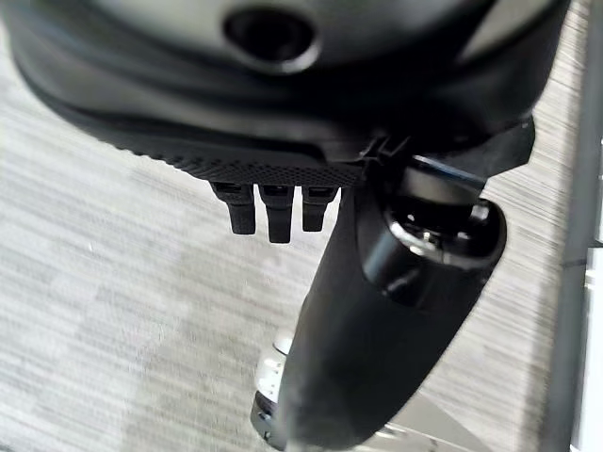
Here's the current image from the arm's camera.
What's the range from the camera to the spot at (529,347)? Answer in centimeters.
Approximately 59.6 cm.

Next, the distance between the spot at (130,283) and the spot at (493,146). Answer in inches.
Around 24.9 in, point to point.

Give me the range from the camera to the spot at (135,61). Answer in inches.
It's about 1.8 in away.

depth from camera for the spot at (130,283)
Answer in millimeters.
About 548 mm from the camera.

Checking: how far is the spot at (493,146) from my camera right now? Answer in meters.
0.062 m.

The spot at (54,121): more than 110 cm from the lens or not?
no

